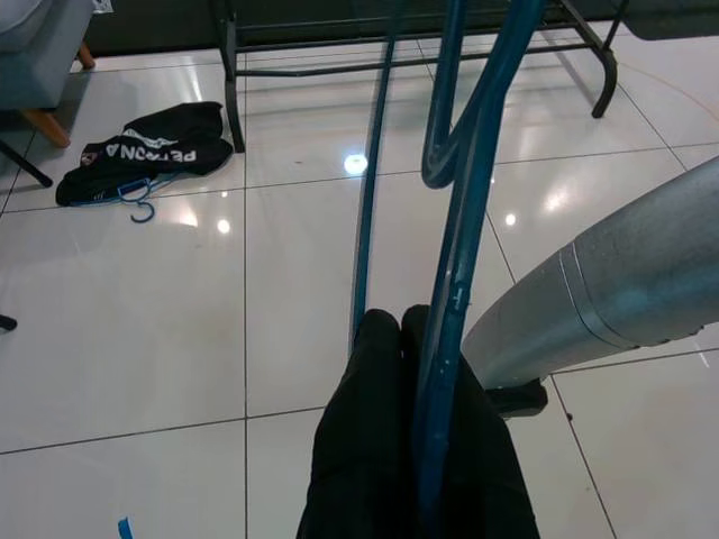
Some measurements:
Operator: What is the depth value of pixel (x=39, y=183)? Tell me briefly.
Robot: Measured from the camera, pixel (x=39, y=183) is 102.9 cm away.
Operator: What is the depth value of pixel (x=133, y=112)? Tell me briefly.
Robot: Measured from the camera, pixel (x=133, y=112) is 118.1 cm away.
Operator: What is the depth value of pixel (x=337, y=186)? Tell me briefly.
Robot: Measured from the camera, pixel (x=337, y=186) is 108.5 cm away.
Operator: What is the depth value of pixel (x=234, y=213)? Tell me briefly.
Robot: Measured from the camera, pixel (x=234, y=213) is 101.9 cm away.
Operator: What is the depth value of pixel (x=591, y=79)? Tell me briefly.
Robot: Measured from the camera, pixel (x=591, y=79) is 141.3 cm away.
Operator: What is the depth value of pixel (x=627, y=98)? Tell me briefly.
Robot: Measured from the camera, pixel (x=627, y=98) is 136.4 cm away.
